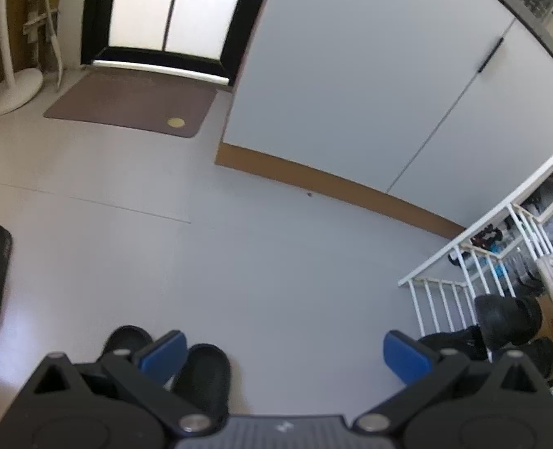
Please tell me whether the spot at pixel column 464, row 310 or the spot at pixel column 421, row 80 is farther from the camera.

The spot at pixel column 464, row 310

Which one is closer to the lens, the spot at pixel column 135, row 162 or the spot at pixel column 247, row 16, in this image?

The spot at pixel column 135, row 162

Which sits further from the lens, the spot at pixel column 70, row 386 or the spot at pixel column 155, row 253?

The spot at pixel column 155, row 253

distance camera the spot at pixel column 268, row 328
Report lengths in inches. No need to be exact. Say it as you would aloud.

Twenty-three inches

